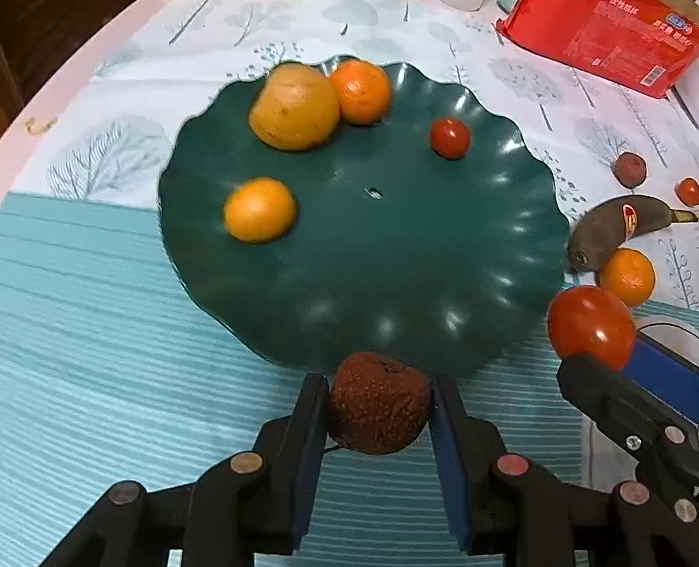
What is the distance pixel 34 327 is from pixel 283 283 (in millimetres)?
149

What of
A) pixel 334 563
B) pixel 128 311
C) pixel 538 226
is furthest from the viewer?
pixel 538 226

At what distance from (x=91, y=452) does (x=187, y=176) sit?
15.6cm

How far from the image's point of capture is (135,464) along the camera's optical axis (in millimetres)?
159

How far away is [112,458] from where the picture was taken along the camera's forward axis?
0.516 feet

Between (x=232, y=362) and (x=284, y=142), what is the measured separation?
132 millimetres

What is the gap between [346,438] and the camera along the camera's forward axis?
0.111 metres

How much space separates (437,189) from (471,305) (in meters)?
0.084

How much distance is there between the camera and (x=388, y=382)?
0.107 meters

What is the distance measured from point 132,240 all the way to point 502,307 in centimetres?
21.0

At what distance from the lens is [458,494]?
74 millimetres

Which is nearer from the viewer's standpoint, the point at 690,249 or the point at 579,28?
the point at 690,249

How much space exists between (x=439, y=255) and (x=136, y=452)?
0.625 ft

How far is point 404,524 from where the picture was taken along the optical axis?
0.534 feet

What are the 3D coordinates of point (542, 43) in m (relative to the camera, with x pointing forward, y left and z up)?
(0.381, -0.221, 0.283)

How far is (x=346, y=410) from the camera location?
10.8 cm

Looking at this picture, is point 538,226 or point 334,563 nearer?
point 334,563

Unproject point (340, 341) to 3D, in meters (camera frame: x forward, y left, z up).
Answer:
(0.184, 0.004, -0.026)

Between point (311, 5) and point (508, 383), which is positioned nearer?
point (508, 383)

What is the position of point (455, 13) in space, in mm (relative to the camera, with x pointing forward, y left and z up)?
(418, -127, 338)

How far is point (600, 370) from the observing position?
0.112 m

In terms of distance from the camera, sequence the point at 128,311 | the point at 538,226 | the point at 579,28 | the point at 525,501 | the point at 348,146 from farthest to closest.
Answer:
the point at 579,28
the point at 348,146
the point at 538,226
the point at 128,311
the point at 525,501

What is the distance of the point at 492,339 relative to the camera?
0.615 ft
